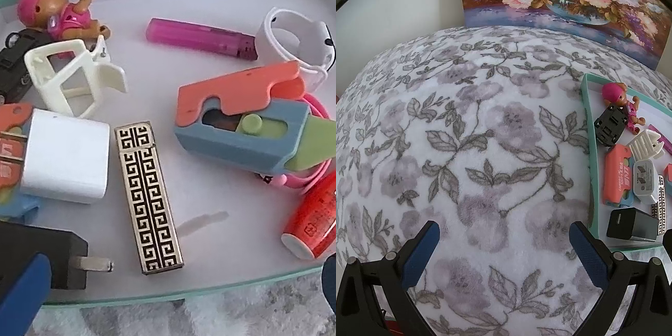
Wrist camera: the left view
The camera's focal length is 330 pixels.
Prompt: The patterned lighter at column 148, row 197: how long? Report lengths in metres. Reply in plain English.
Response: Physically, the patterned lighter at column 148, row 197 is about 0.080m in length.

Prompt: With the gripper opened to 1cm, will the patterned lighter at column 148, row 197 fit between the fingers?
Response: nope

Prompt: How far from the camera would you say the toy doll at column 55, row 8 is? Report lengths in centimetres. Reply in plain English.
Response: The toy doll at column 55, row 8 is at a depth of 20.4cm.

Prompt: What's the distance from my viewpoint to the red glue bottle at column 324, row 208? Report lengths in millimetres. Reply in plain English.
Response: The red glue bottle at column 324, row 208 sits 155mm from the camera.

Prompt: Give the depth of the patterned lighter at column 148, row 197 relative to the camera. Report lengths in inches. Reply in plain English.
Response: The estimated depth of the patterned lighter at column 148, row 197 from the camera is 6.4in.

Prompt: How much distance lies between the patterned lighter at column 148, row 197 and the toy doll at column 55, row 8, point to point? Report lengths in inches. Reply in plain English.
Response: The patterned lighter at column 148, row 197 and the toy doll at column 55, row 8 sit about 6.0in from each other.

